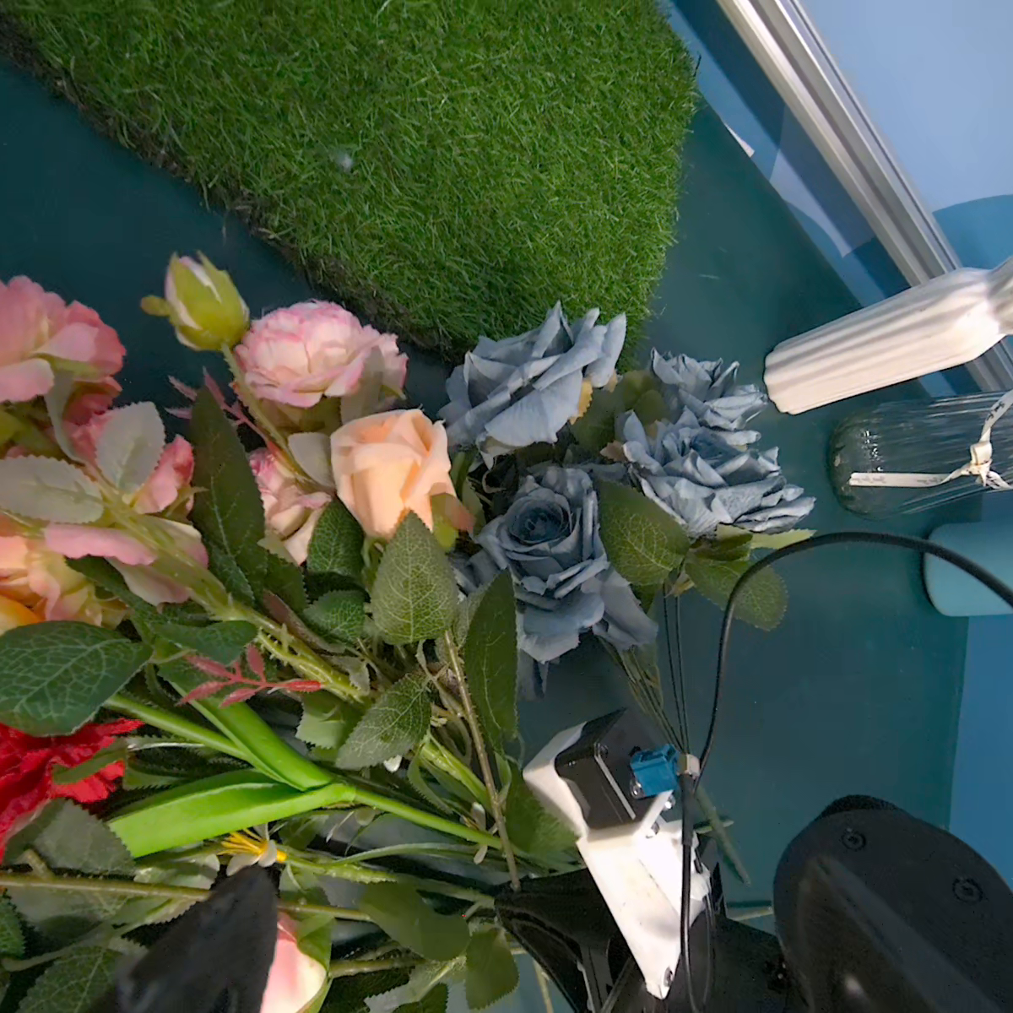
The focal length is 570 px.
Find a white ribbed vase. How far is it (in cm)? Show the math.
Pixel: (938, 325)
Endpoints: (894, 296), (924, 374)
Size in pixels = √((924 - 894)² + (374 - 296)²) = 84 px
Physical size ≈ 5.6 cm
Distance = focal length × physical size / size in pixels = 570 × 5.6 / 84 = 38.0 cm
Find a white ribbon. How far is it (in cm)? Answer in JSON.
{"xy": [881, 479], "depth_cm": 49.6}
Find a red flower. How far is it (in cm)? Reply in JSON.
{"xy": [3, 786], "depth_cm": 16.4}
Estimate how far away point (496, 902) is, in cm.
27.7
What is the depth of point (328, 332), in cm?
21.4
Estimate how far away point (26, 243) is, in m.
0.22
